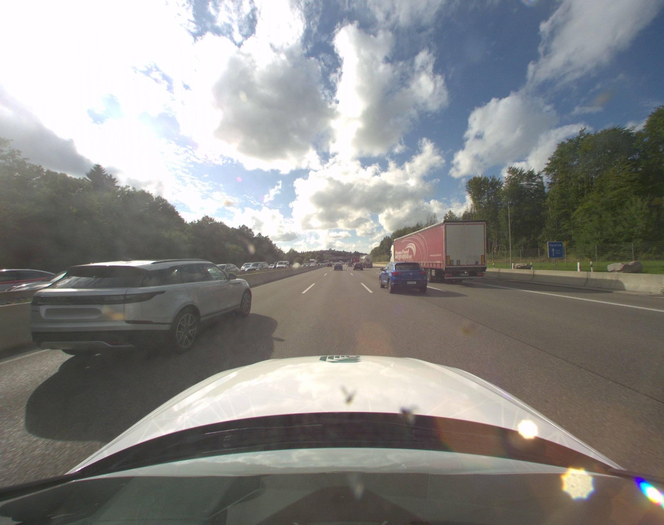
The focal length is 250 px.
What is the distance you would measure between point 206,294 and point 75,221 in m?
42.8

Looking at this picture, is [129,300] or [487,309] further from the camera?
[487,309]

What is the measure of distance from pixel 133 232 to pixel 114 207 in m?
4.58

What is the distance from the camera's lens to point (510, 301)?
900 cm

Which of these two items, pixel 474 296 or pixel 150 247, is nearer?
pixel 474 296

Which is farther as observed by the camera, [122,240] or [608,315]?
[122,240]

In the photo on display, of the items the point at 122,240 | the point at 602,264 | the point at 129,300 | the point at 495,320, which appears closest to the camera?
the point at 129,300

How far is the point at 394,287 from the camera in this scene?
11.0 m

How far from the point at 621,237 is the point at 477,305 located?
134 ft

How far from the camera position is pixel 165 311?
3.89m

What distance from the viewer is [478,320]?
6205 millimetres

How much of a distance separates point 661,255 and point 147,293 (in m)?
48.5

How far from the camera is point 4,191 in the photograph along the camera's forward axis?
26.6 meters

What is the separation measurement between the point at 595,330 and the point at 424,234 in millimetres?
13763

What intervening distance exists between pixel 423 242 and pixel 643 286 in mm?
10881

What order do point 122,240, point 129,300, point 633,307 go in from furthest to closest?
point 122,240
point 633,307
point 129,300

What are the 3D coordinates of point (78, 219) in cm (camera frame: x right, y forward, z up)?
(-3433, 3303, 541)

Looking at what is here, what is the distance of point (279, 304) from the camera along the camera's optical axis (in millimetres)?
9188

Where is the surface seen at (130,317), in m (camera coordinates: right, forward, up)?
(-2.67, 3.22, -0.72)

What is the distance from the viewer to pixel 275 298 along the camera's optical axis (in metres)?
10.9

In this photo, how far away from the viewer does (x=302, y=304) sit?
353 inches

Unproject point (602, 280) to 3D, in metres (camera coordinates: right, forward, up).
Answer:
(13.06, 12.19, -0.95)

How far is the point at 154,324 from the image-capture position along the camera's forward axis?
3.62m
